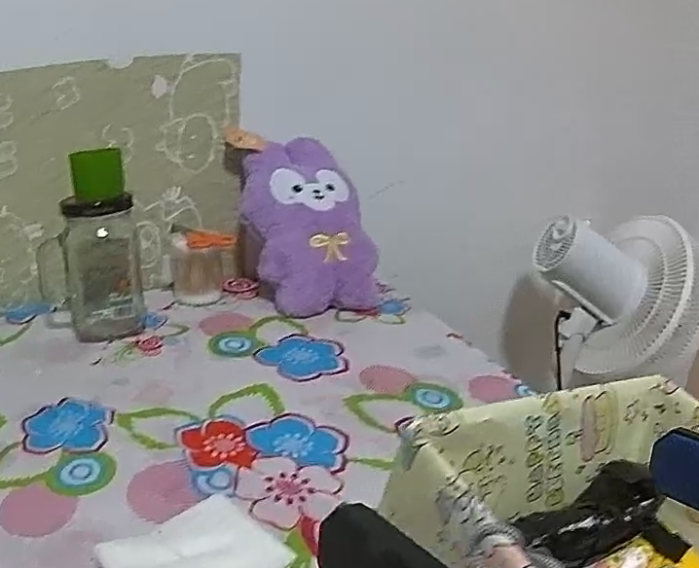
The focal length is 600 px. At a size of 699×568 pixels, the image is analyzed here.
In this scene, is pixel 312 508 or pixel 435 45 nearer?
pixel 312 508

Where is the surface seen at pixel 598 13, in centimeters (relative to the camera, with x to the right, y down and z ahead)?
(43.3, -46.9, 87.7)

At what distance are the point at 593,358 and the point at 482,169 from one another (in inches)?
12.30

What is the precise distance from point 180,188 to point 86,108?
0.485 feet

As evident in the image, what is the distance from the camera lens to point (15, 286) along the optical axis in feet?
2.045

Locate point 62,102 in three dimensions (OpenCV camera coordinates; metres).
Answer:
(-0.302, -0.217, 0.595)

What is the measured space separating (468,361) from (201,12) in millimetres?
480

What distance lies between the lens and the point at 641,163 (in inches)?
40.02

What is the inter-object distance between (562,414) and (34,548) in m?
0.305

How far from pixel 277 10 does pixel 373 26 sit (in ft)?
0.417

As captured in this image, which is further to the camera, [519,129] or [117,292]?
[519,129]

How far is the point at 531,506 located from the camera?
308 millimetres

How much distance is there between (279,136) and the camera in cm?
72.3

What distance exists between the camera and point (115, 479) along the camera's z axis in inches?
13.84

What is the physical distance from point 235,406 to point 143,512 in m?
0.137

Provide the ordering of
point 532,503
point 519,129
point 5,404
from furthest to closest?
1. point 519,129
2. point 5,404
3. point 532,503

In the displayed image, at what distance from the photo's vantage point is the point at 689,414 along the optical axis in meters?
0.311

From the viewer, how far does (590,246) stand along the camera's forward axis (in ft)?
2.545

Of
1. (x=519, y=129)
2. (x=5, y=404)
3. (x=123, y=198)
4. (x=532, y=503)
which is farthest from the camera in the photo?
(x=519, y=129)

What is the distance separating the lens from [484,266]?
36.36 inches

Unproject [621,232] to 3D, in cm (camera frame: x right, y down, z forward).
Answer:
(43.7, -10.0, 89.2)

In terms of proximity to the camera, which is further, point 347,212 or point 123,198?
point 347,212

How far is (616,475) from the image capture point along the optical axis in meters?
0.300
